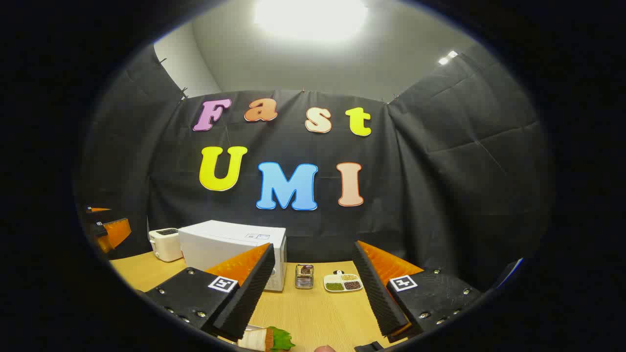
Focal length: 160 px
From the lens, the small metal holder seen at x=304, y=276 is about 490 mm away.
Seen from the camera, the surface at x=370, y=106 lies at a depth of 1118 mm.
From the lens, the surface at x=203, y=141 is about 867 mm away.
